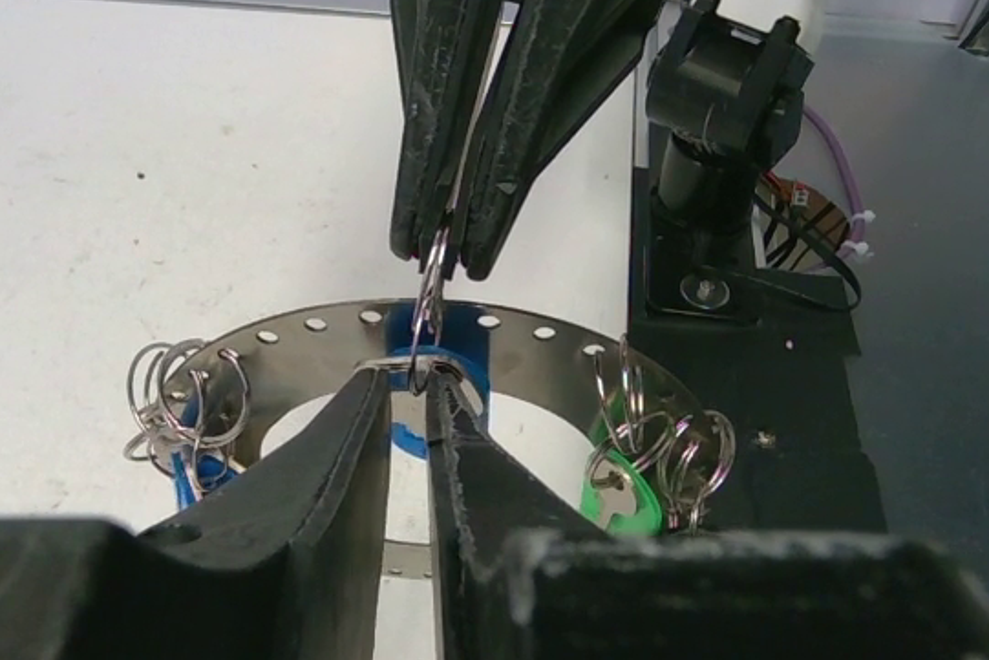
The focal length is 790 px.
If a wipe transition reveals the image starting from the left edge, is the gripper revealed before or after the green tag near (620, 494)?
Before.
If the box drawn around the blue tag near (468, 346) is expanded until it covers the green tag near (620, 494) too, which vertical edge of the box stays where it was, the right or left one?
Left.
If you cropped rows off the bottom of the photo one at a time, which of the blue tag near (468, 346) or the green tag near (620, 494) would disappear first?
The green tag.
